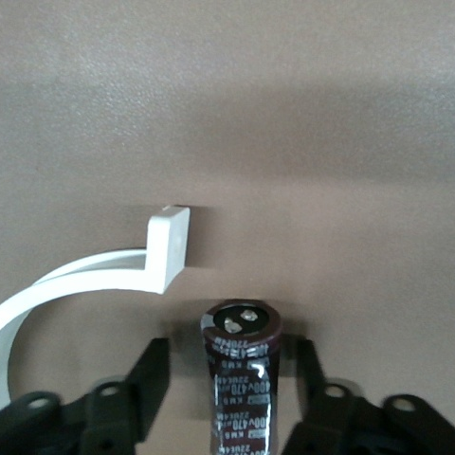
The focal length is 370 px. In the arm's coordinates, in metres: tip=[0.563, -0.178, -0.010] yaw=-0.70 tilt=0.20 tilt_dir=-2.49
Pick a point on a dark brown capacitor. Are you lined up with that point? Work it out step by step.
Dark brown capacitor: pixel (242, 365)
Spot straight below the gripper: (231, 370)
Gap right in the image: about 0.008 m
Gap up in the image: about 0.025 m
Image right, in the arm's axes = (cos(yaw), sin(yaw)) = (cos(-0.70), sin(-0.70)) = (0.765, -0.644)
Image up, in the arm's axes = (-sin(yaw), cos(yaw)) = (0.644, 0.765)
Move = gap right * image right + gap up * image up = 0.008 * (0.765, -0.644) + 0.025 * (0.644, 0.765) = (0.022, 0.014) m
New position = tip + move = (0.563, -0.178) + (0.022, 0.014) = (0.585, -0.164) m
Distance to move = sqrt(0.022^2 + 0.014^2) = 0.026 m
Lined up (within 0.02 m)? 0.026 >= 0.02, so no
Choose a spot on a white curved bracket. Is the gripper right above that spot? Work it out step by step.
White curved bracket: pixel (71, 284)
Spot straight below the gripper: (231, 370)
Gap right in the image: about -0.049 m
Gap up in the image: about 0.054 m
Image right, in the arm's axes = (cos(yaw), sin(yaw)) = (cos(-0.70), sin(-0.70)) = (0.765, -0.644)
Image up, in the arm's axes = (-sin(yaw), cos(yaw)) = (0.644, 0.765)
Move = gap right * image right + gap up * image up = -0.049 * (0.765, -0.644) + 0.054 * (0.644, 0.765) = (-0.003, 0.073) m
New position = tip + move = (0.563, -0.178) + (-0.003, 0.073) = (0.560, -0.105) m
Distance to move = sqrt((-0.003)^2 + 0.073^2) = 0.073 m
Lined up (within 0.02 m)? 0.073 >= 0.02, so no
